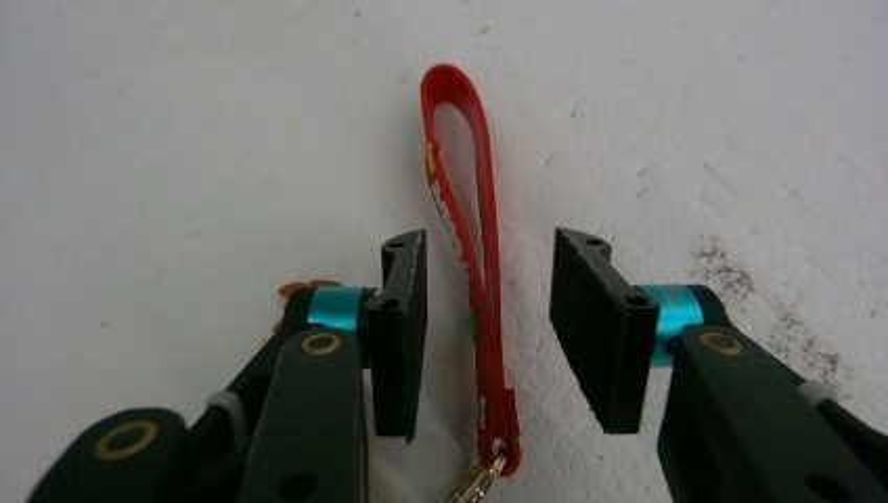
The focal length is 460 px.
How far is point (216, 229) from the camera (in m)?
0.136
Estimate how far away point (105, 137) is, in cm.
14.5
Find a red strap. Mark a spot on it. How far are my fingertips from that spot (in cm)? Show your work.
Where the fingertips would meet: pixel (479, 277), depth ≈ 11.2 cm
Red strap: pixel (445, 89), depth ≈ 14.1 cm
Ahead = object depth − fingertip depth = 14.1 − 11.2 = 2.9 cm
Right of the fingertips ≈ -0.8 cm
Down from the fingertips ≈ -5.7 cm
Distance = √(ahead² + right² + down²) = √(2.9² + (-0.8)² + (-5.7)²) = 6.4 cm
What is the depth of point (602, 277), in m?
0.078
